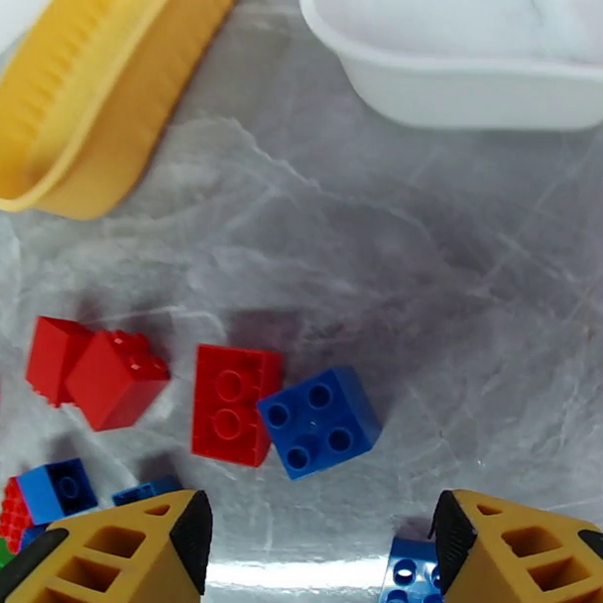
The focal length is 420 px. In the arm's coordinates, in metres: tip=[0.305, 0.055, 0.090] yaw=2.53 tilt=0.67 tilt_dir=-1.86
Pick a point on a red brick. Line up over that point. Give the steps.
Red brick: pixel (235, 404)
Spot straight below the gripper: (372, 450)
Offset right in the image: about -0.053 m
Offset up in the image: about 0.020 m
Image right, in the arm's axes = (cos(yaw), sin(yaw)) = (cos(2.53), sin(2.53)) = (-0.819, 0.574)
Image up, in the arm's axes = (-sin(yaw), cos(yaw)) = (-0.574, -0.819)
Move = offset right * image right + offset up * image up = -0.053 * (-0.819, 0.574) + 0.020 * (-0.574, -0.819) = (0.032, -0.047) m
Target = tip + move = (0.305, 0.055) + (0.032, -0.047) = (0.337, 0.008) m
Distance to move = sqrt(0.032^2 + (-0.047)^2) = 0.057 m
Already lined up (within 0.02 m)? 0.057 >= 0.02, so no
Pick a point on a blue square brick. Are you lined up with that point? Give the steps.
Blue square brick: pixel (319, 422)
Spot straight below the gripper: (372, 450)
Offset right in the image: about -0.012 m
Offset up in the image: about 0.017 m
Image right, in the arm's axes = (cos(yaw), sin(yaw)) = (cos(2.53), sin(2.53)) = (-0.819, 0.574)
Image up, in the arm's axes = (-sin(yaw), cos(yaw)) = (-0.574, -0.819)
Move = offset right * image right + offset up * image up = -0.012 * (-0.819, 0.574) + 0.017 * (-0.574, -0.819) = (0.000, -0.021) m
Target = tip + move = (0.305, 0.055) + (0.000, -0.021) = (0.305, 0.034) m
Distance to move = sqrt(0.000^2 + (-0.021)^2) = 0.021 m
Lined up (within 0.02 m)? 0.021 >= 0.02, so no
